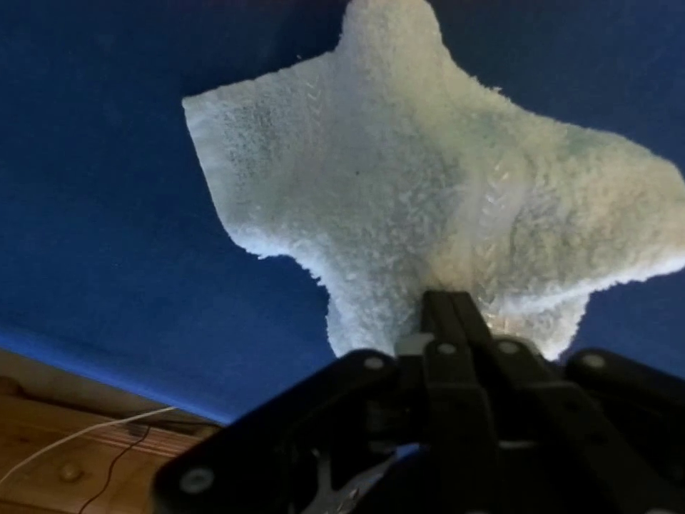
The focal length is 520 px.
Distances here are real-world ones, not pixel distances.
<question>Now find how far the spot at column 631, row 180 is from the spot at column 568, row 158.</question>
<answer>1.9 cm</answer>
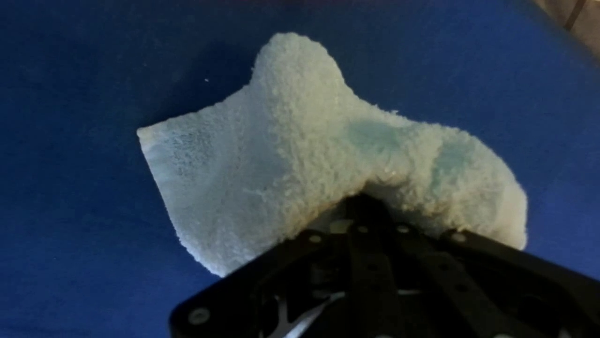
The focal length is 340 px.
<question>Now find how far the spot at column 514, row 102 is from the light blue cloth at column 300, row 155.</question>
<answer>20.1 cm</answer>
